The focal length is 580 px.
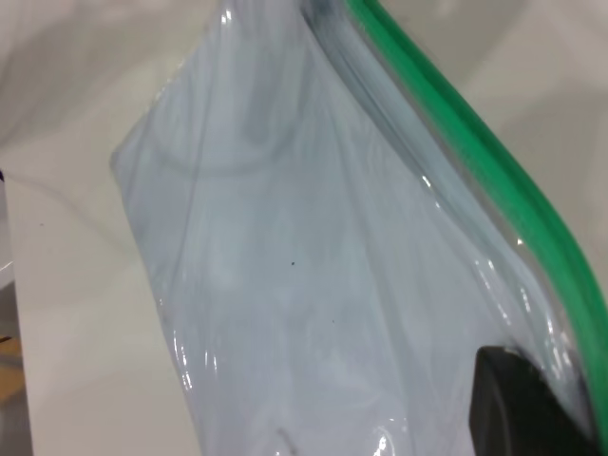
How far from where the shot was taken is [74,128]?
0.45 metres

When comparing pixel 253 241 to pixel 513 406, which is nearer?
pixel 513 406

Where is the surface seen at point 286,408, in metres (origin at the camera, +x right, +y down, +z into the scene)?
(-0.006, 0.079, 0.260)

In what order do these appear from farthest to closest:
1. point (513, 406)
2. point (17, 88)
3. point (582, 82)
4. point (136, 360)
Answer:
point (17, 88) → point (136, 360) → point (582, 82) → point (513, 406)

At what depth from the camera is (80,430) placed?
0.34 meters

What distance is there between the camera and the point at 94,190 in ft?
1.36

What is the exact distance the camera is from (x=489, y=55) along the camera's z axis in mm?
267

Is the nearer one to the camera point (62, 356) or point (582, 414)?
point (582, 414)

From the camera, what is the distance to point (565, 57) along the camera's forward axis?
24.8cm

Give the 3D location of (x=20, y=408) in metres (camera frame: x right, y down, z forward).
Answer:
(-0.375, 0.238, 0.787)

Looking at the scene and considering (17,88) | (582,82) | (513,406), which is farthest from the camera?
(17,88)

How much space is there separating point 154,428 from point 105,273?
115 mm

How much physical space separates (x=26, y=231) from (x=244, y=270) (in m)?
0.24

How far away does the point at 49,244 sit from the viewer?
1.396 feet

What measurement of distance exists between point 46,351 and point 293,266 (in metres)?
0.21

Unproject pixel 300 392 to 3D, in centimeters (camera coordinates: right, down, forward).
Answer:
(0.1, 7.2, 25.9)

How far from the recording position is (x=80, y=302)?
15.07 inches

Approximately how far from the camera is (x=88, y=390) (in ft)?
1.15

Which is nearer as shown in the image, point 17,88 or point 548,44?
point 548,44

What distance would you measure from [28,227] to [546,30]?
0.38 meters

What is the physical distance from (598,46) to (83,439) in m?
0.33

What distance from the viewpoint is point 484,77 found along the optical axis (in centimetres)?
26.5

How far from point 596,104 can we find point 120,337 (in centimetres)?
28.0
